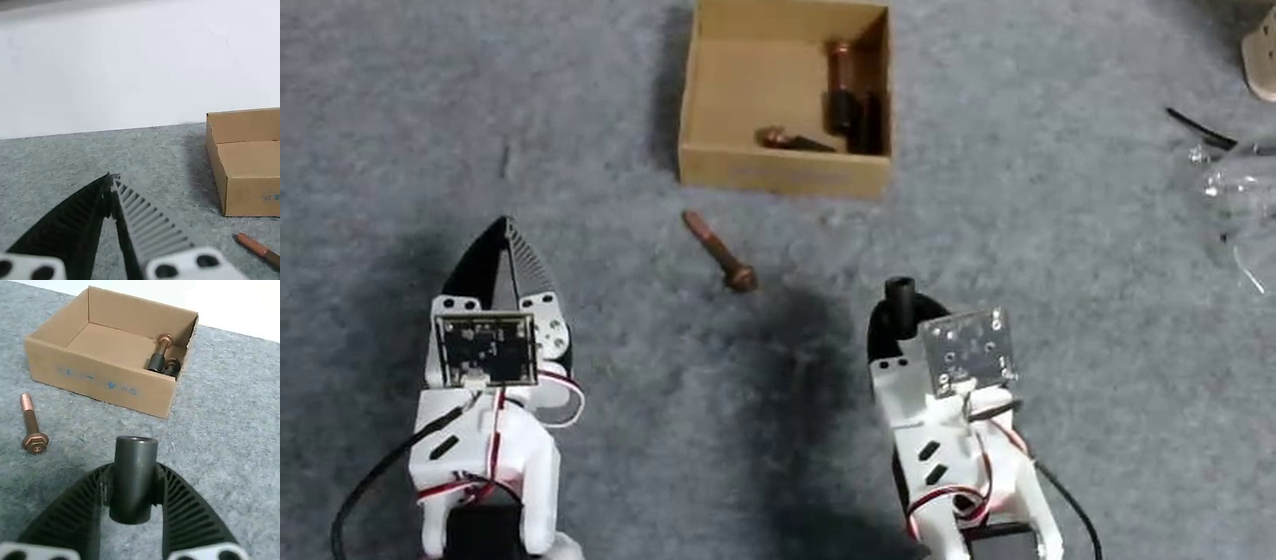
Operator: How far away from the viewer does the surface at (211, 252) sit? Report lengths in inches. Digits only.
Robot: 3.2
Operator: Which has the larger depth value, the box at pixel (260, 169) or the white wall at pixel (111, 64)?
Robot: white wall
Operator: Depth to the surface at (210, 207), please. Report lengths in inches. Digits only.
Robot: 11.7
